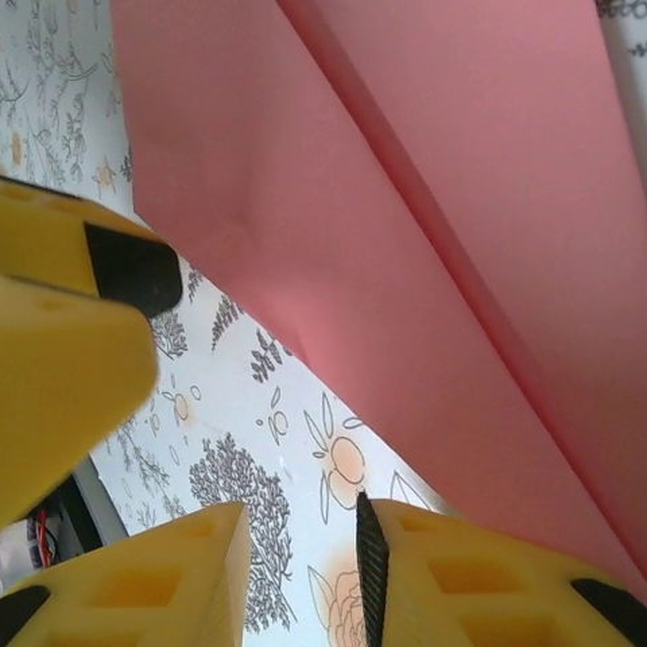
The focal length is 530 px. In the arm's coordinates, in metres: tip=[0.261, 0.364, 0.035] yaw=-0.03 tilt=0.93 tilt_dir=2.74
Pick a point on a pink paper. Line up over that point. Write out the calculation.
Pink paper: pixel (306, 212)
Where the gripper would land: (393, 486)
Gap right in the image ≈ -0.011 m
Gap up in the image ≈ 0.056 m
Image right, in the arm's axes = (cos(yaw), sin(yaw)) = (cos(-0.03), sin(-0.03)) = (1.000, -0.030)
Image up, in the arm's axes = (-sin(yaw), cos(yaw)) = (0.030, 1.000)
Move = gap right × image right + gap up × image up = -0.011 × (1.000, -0.030) + 0.056 × (0.030, 1.000) = (-0.009, 0.056) m
New position = tip + move = (0.261, 0.364) + (-0.009, 0.056) = (0.252, 0.420) m
Distance to move = √((-0.009)² + 0.056²) = 0.057 m
Lined up already (within 0.02 m)? 0.057 ≥ 0.02, so no
